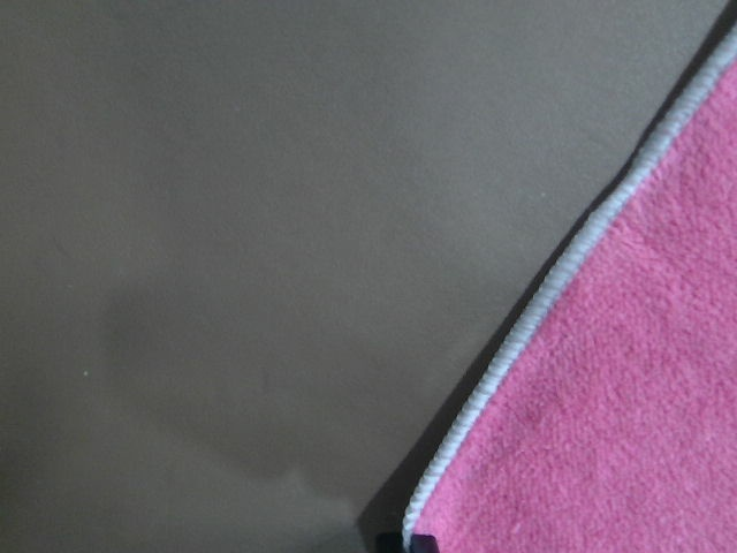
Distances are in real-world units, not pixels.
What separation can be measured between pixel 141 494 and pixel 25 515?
0.036 m

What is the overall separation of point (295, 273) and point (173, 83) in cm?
6.4

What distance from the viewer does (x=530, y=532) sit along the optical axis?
16.3cm

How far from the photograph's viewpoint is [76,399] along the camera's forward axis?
0.161 metres

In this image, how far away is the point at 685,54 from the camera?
15.4cm

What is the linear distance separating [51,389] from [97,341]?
0.021m

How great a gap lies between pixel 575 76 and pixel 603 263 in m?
0.055

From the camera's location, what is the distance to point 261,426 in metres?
0.163

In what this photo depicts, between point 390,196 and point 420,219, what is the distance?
0.036ft

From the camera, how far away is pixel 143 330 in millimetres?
159

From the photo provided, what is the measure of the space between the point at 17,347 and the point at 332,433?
3.83 inches

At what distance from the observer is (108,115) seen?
0.501 ft

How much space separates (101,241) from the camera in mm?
156

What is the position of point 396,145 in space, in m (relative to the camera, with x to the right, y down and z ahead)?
(0.008, -0.039, 0.155)

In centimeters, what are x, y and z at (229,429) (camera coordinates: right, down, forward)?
(-4.2, 4.6, 16.3)

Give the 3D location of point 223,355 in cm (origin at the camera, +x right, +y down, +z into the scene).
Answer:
(-4.3, 2.3, 16.1)

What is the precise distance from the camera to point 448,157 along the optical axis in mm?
156

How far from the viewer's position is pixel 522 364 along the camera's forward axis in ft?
0.521
